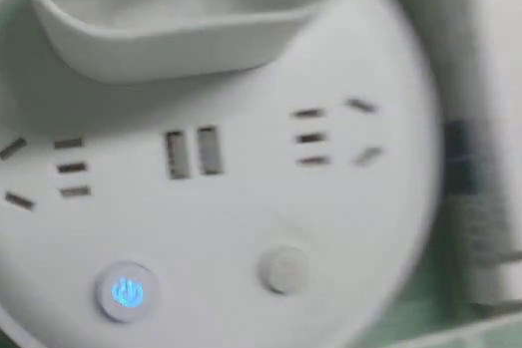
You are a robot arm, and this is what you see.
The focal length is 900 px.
> How wide must the gripper open to fit around the blue-lit power button at <126, 281>?
The blue-lit power button at <126, 281>: about 1.7 cm.
